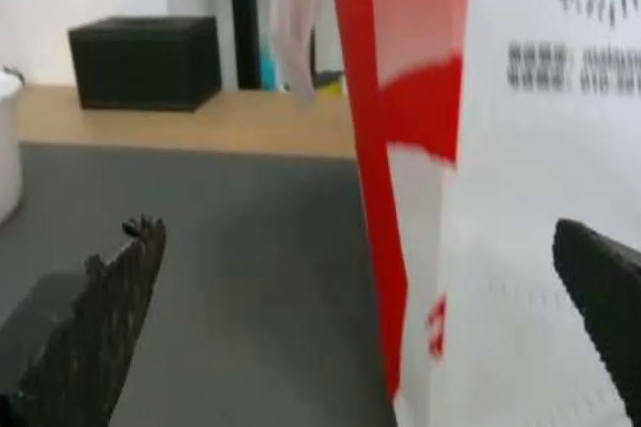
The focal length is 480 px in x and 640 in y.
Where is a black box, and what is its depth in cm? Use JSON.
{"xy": [134, 64], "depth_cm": 74.3}
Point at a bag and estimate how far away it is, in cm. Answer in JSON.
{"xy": [568, 49], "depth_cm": 17.2}
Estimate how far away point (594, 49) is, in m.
0.17
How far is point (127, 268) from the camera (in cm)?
10.6
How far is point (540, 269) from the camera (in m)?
0.20
